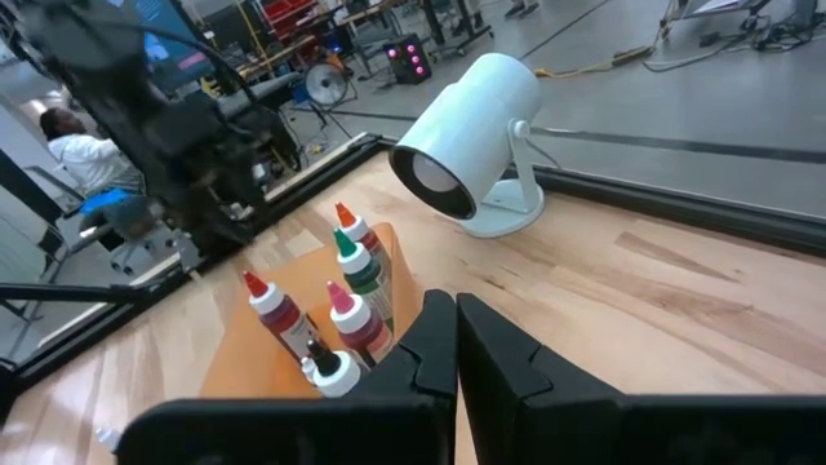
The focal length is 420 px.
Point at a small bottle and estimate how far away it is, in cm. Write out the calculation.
Location: (285, 320)
Edge pixels: (263, 324), (291, 299)
Size in the image = sqrt((291 - 263)^2 + (324 - 299)^2) = 38 px
Actual size: about 3.3 cm
Depth = focal length * actual size / size in the image = 420 * 3.3 / 38 = 36.5 cm
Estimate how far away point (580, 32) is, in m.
3.87
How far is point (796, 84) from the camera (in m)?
2.00
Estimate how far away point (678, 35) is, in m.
3.00
